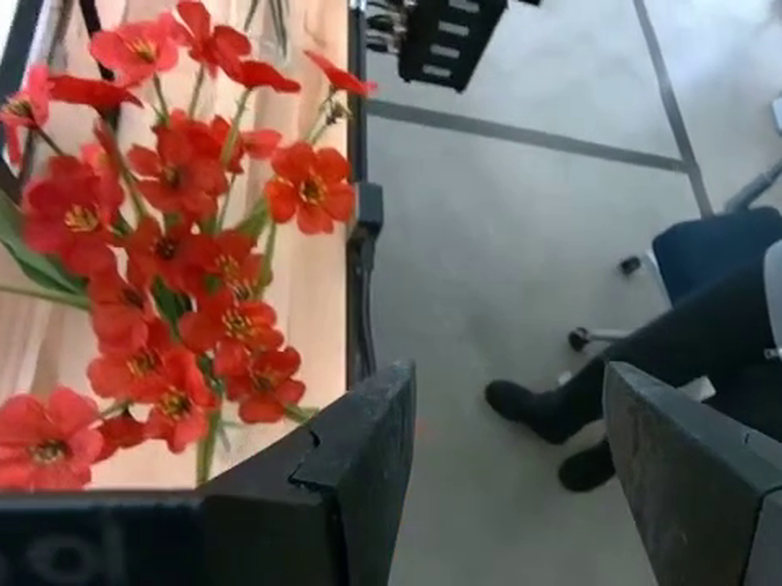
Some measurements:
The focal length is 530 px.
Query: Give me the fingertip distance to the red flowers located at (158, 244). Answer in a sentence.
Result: The Euclidean distance from the gripper fingertips to the red flowers located at (158, 244) is 163 millimeters.
